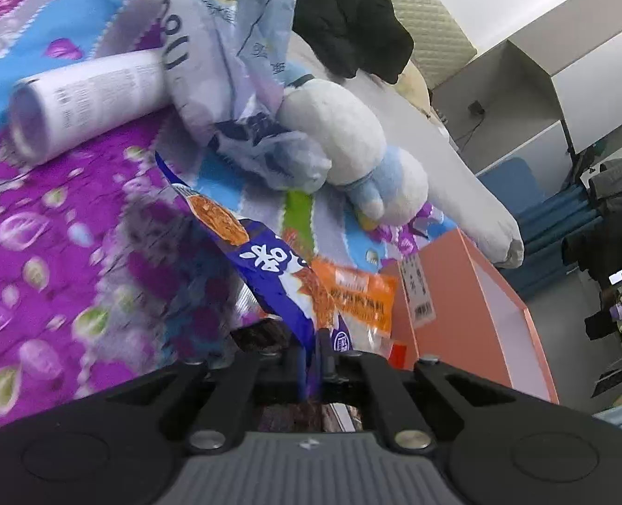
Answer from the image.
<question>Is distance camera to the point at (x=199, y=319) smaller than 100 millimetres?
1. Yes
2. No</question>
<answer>2</answer>
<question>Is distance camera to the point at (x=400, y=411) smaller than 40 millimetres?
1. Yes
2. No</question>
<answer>2</answer>
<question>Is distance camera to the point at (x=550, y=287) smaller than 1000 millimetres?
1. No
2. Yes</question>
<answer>1</answer>
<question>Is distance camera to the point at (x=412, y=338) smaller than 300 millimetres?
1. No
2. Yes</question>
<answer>1</answer>
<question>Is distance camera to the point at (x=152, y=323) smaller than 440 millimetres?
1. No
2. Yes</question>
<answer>2</answer>
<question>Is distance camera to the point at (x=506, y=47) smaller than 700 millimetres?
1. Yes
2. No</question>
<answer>2</answer>
